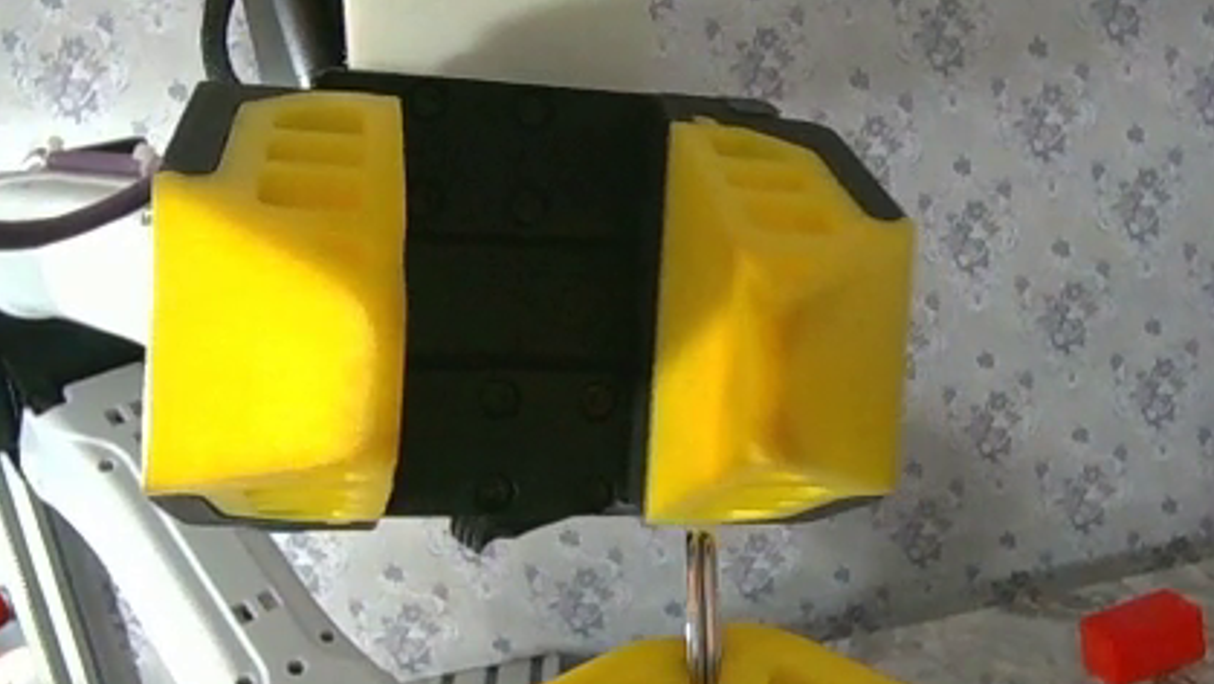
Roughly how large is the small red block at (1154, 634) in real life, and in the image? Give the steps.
Actual size ~ 6.8 cm
Edges: (1085, 658), (1203, 618)
Size in the image = sqrt((1203 - 1085)**2 + (658 - 618)**2) = 125 px
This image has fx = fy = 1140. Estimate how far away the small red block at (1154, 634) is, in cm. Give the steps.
Depth = focal length * actual size / size in the image = 1140 * 6.8 / 125 = 62.0 cm
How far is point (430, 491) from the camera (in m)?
0.17
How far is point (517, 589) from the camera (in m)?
0.74
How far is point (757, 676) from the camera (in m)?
0.08
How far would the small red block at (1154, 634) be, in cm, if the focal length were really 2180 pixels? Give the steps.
Depth = focal length * actual size / size in the image = 2180 * 6.8 / 125 = 118.6 cm
